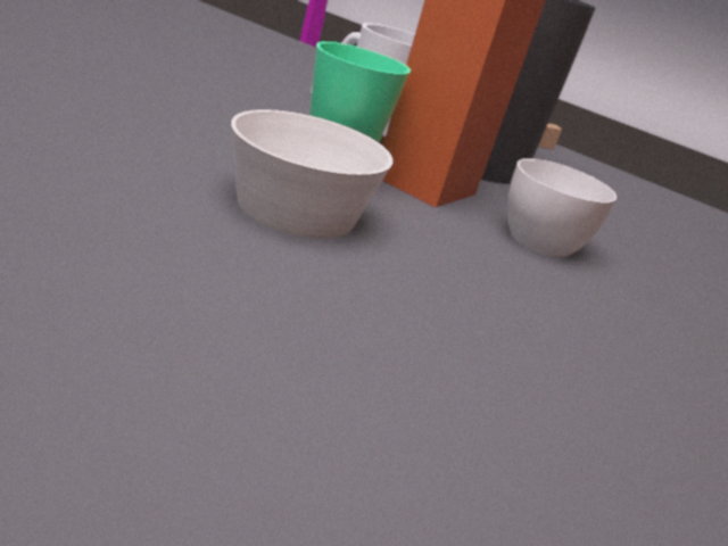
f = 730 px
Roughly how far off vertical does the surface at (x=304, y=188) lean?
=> 14°
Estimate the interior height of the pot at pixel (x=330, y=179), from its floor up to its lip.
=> 55 mm
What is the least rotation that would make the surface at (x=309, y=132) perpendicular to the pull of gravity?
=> 77°
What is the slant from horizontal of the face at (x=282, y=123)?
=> 77°
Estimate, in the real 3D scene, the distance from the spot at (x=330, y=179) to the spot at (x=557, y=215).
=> 203 mm
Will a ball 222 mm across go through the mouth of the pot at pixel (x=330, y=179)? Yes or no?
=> no
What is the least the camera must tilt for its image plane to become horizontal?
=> 64°
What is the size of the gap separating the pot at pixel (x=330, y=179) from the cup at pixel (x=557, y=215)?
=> 121 mm
